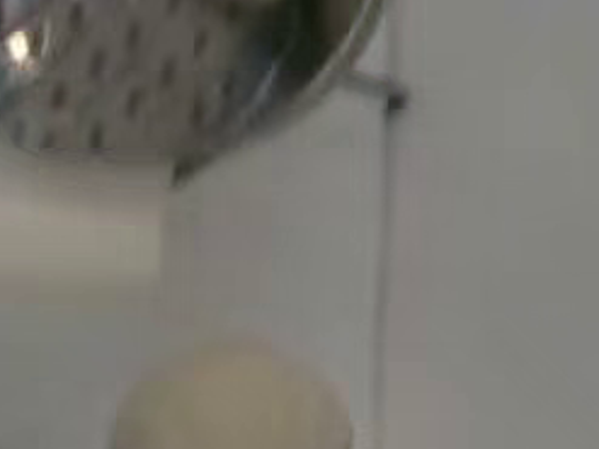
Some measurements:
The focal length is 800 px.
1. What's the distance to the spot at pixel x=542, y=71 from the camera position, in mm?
692 millimetres
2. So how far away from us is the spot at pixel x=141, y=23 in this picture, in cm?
36.9 centimetres
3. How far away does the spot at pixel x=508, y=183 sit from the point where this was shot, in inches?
26.0 inches
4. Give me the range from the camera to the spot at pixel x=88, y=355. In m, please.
0.481 metres
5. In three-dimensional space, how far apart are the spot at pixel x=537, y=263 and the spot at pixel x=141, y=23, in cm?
41.5 centimetres
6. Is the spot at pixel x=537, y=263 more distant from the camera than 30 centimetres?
yep
